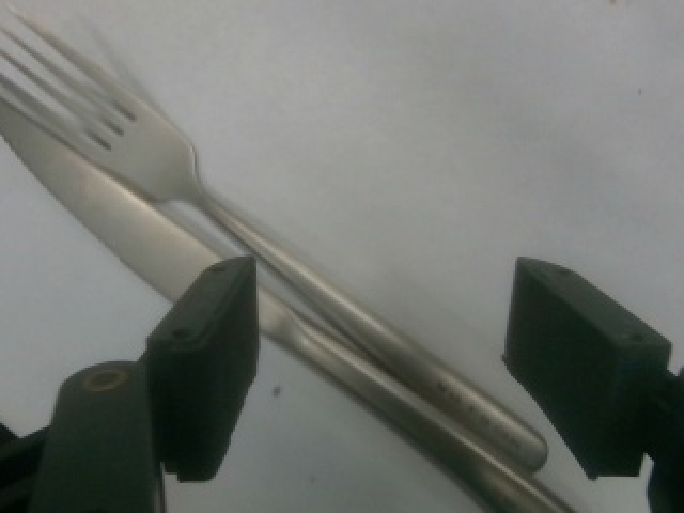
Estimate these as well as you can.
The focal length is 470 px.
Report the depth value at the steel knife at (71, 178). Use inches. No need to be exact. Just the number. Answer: 6
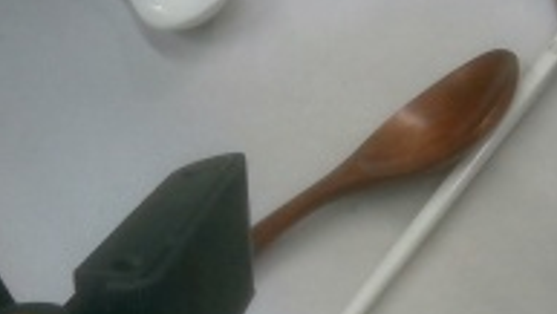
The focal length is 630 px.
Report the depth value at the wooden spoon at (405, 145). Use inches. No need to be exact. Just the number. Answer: 8
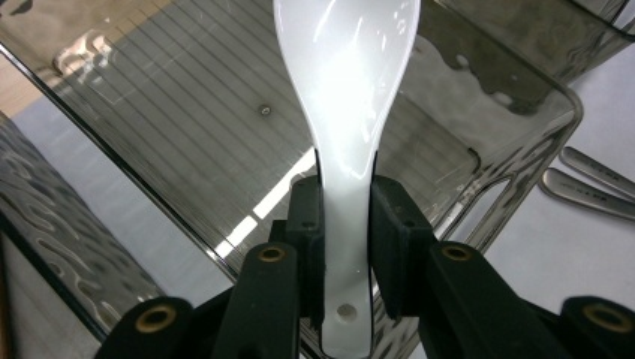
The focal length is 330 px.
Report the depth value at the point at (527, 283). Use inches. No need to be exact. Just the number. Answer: 8
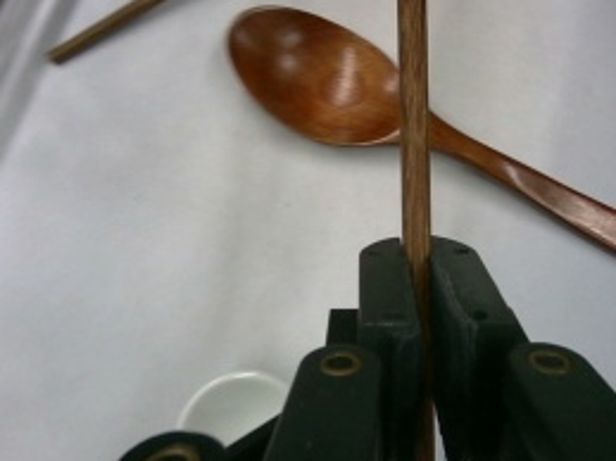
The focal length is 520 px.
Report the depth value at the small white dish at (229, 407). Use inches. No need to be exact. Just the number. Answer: 6
